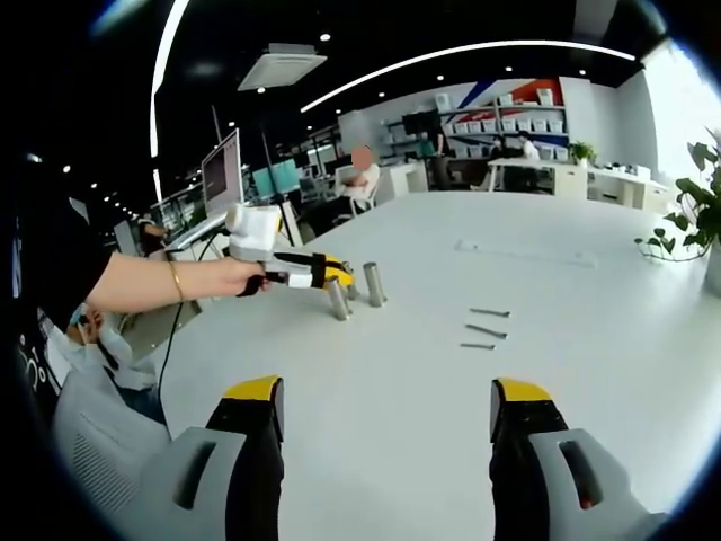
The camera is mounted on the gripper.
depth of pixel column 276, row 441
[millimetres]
96
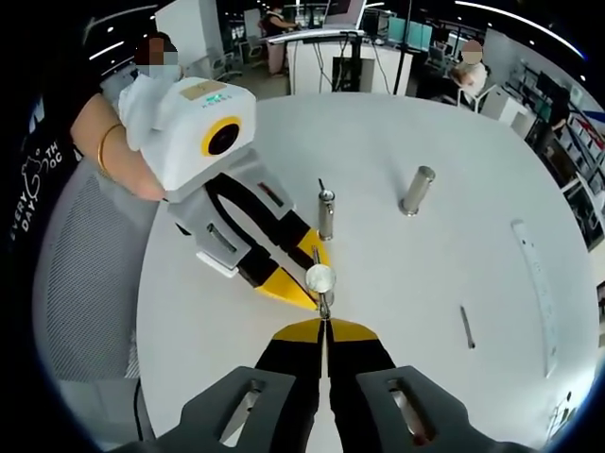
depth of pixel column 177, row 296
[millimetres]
178
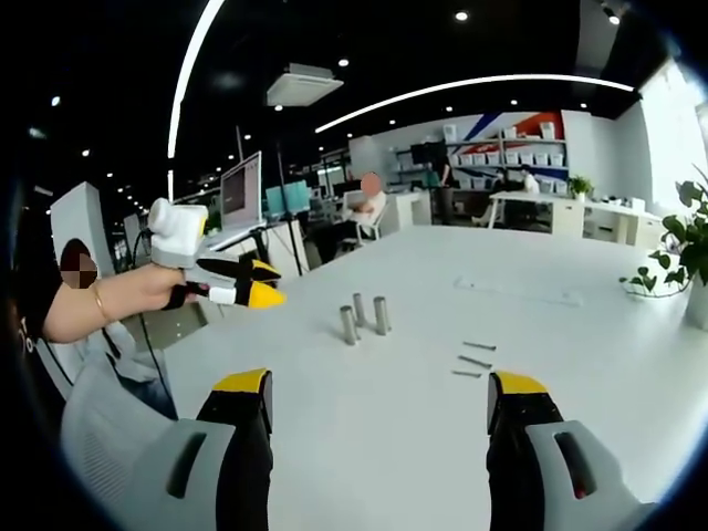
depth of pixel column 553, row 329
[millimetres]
296
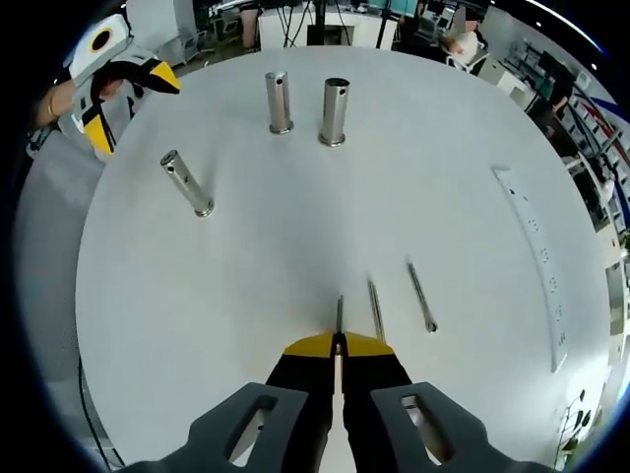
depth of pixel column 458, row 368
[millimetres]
116
